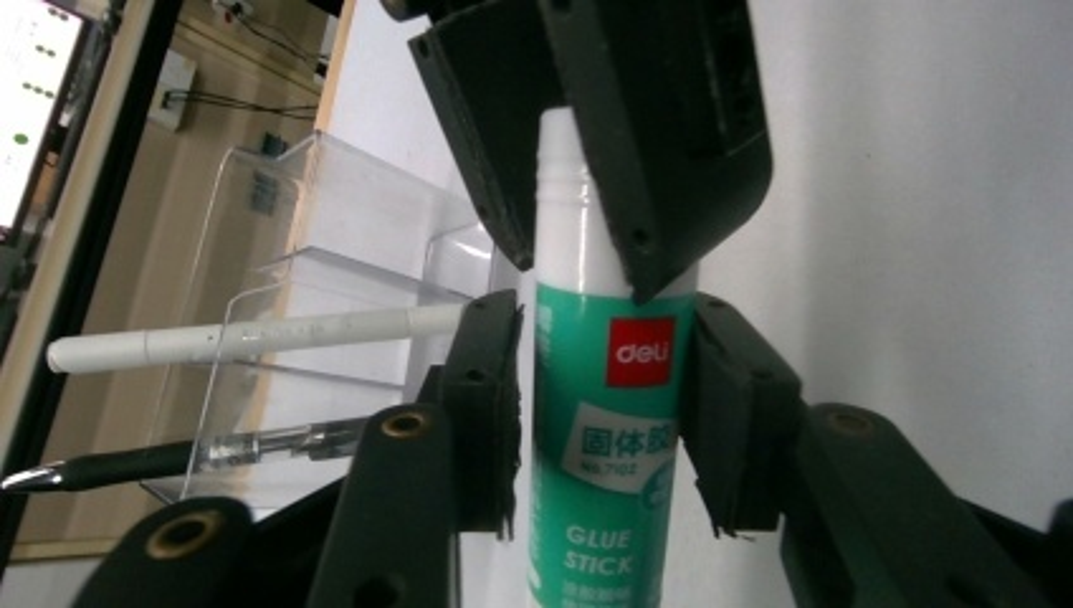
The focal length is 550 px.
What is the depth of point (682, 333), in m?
0.073
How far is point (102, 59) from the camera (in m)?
1.289
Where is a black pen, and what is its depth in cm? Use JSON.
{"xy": [325, 439], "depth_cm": 18.6}
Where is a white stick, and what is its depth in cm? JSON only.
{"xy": [180, 345], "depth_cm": 19.4}
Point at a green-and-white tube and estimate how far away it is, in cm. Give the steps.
Pixel: (613, 340)
Edge pixels: (538, 358), (682, 360)
Size in the image = √((682 − 538)² + (360 − 358)²) = 144 px
Real size ≈ 2.0 cm
Distance = focal length × real size / size in the image = 550 × 2.0 / 144 = 7.6 cm
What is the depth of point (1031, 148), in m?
0.119
